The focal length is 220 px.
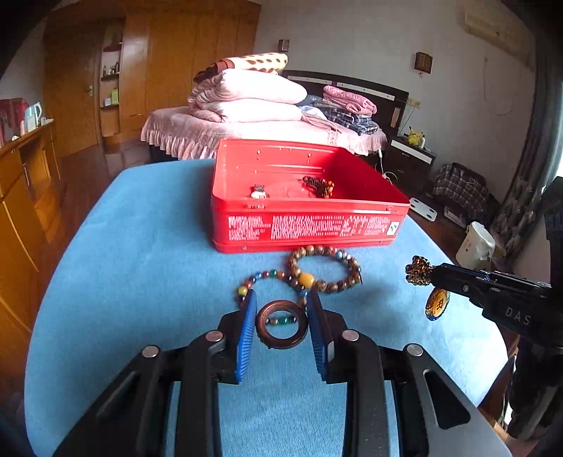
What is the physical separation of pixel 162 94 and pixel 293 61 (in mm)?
2020

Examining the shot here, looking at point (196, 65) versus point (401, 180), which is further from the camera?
point (196, 65)

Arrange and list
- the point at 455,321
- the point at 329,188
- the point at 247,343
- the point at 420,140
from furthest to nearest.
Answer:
the point at 420,140 → the point at 329,188 → the point at 455,321 → the point at 247,343

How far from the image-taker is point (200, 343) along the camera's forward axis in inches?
2.65

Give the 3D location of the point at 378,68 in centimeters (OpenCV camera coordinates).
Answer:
(115.8, -204.6, 176.9)

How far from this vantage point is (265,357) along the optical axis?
0.493 feet

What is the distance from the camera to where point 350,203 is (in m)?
0.222

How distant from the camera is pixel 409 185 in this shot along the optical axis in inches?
73.96

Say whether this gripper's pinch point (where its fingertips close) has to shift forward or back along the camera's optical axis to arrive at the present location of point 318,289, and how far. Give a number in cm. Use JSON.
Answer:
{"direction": "forward", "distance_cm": 7.3}

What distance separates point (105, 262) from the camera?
0.189 metres

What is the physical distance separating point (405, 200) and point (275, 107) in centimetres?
118.9

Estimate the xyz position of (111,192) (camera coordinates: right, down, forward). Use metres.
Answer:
(-0.316, -0.088, 0.302)

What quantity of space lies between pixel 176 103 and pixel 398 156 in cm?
314.2

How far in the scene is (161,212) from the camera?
10.75 inches

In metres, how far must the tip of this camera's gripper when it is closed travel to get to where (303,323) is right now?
0.024

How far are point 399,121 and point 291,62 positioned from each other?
189.8 centimetres

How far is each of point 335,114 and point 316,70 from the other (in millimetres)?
1449

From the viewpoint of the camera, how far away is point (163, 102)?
2.380 metres

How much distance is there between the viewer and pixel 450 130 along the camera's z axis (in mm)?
1572

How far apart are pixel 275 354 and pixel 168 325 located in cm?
9.3

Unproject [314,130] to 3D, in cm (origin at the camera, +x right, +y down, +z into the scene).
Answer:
(20.8, -69.3, 123.8)

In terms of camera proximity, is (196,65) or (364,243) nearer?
(364,243)

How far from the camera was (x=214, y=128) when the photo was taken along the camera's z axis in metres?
0.973

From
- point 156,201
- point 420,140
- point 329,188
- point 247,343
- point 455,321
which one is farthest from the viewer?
point 420,140

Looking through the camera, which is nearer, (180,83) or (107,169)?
(107,169)

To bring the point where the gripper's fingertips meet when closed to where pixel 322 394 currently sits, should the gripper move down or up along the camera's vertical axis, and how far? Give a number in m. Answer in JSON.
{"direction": "down", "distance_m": 0.081}

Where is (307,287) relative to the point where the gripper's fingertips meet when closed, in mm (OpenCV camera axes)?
(25, 11, 75)
